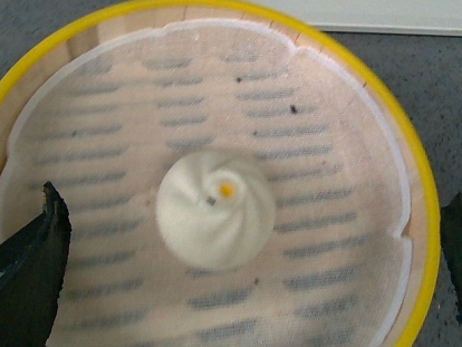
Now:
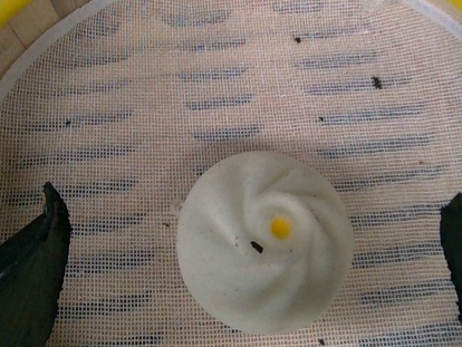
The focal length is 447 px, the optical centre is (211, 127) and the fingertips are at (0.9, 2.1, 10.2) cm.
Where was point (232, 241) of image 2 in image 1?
[195, 200]
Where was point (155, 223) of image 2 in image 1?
[139, 202]
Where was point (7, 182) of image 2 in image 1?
[31, 173]
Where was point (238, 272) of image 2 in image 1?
[198, 220]
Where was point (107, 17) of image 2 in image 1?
[103, 60]
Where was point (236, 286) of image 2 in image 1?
[197, 229]
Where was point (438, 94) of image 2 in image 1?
[334, 117]
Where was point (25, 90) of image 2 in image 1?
[43, 110]
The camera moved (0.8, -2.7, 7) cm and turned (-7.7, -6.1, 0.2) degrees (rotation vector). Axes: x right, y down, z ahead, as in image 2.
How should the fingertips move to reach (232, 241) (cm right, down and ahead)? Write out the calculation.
Match in image 1: (195, 200)
Lens distortion: small
Corrected for the turn = (195, 200) rotated by (7.7, 6.1, -0.2) degrees = (243, 139)
Parallax in y = 139 - 241 = -102 px
Pixels from centre = 139 - 127 = 12 px
Depth = (focal length * move down - pixels from centre * move ahead) / parallax = (447 * (-2.7) - 12 * 7) / (-102) = (-1206.9 - 84) / (-102) = -1290.9 / (-102) = 12.7 cm
Right of the camera = (x - centre x) * depth / focal length = (232 - 211) * 12.7 / 447 = 0.6 cm
Down from the camera = (y - centre y) * depth / focal length = (241 - 127) * 12.7 / 447 = 3.2 cm
From the fingertips = (right, down, depth) - fingertips = (0.6, 3.2, 12.7) - (0.9, 2.1, 10.2) = (-0.3, 1.1, 2.5) cm
Between the fingers? no
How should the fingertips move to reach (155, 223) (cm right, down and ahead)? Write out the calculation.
Match in image 1: (139, 202)
Lens distortion: small
Corrected for the turn = (139, 202) rotated by (7.7, 6.1, -0.2) degrees = (188, 141)
Parallax in y = 141 - 223 = -82 px
Pixels from centre = 141 - 127 = 14 px
Depth = (focal length * move down - pixels from centre * move ahead) / parallax = (447 * (-2.7) - 14 * 7) / (-82) = (-1206.9 - 98) / (-82) = -1304.9 / (-82) = 15.9 cm
Right of the camera = (x - centre x) * depth / focal length = (155 - 211) * 15.9 / 447 = -2.0 cm
Down from the camera = (y - centre y) * depth / focal length = (223 - 127) * 15.9 / 447 = 3.4 cm
From the fingertips = (right, down, depth) - fingertips = (-2.0, 3.4, 15.9) - (0.9, 2.1, 10.2) = (-2.9, 1.3, 5.7) cm
Between the fingers? no
